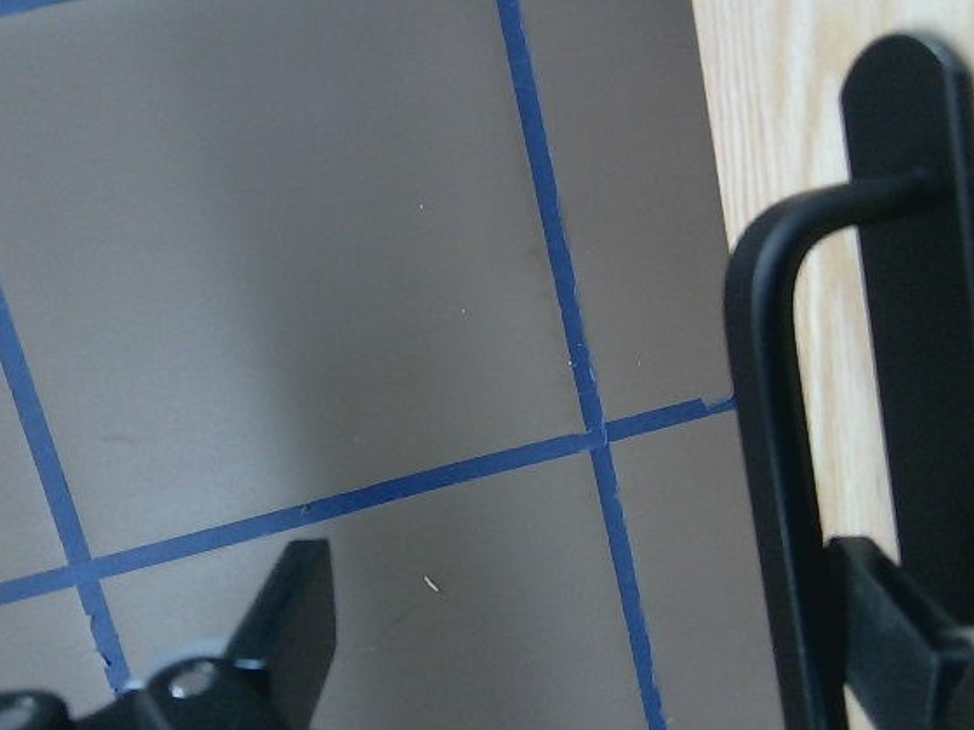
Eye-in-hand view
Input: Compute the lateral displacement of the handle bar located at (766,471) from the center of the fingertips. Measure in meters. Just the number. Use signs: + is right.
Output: +0.031
